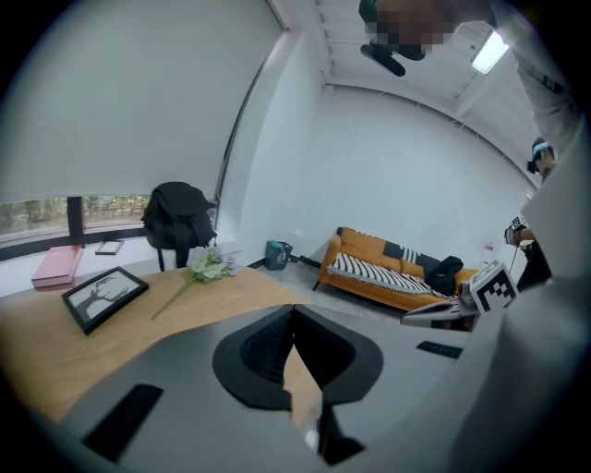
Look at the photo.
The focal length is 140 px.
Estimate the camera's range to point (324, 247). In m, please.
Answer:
Close to 1.809 m.
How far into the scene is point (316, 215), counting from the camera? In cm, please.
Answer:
I'd estimate 178.9 cm.
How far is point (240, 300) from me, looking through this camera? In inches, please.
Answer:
It's 13.8 in away.
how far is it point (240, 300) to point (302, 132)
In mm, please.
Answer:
Estimated: 1735 mm.
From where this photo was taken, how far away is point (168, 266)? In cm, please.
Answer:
Around 53.3 cm.
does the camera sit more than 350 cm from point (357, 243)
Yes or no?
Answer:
no
